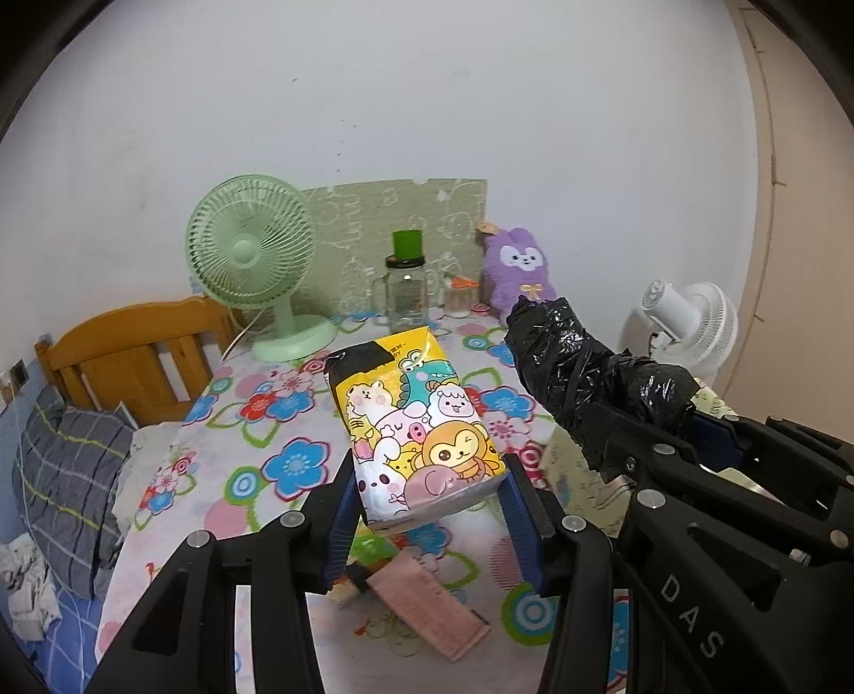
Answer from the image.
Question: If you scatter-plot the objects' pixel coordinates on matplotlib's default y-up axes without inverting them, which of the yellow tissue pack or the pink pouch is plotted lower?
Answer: the yellow tissue pack

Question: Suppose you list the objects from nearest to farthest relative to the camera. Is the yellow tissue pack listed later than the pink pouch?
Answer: no

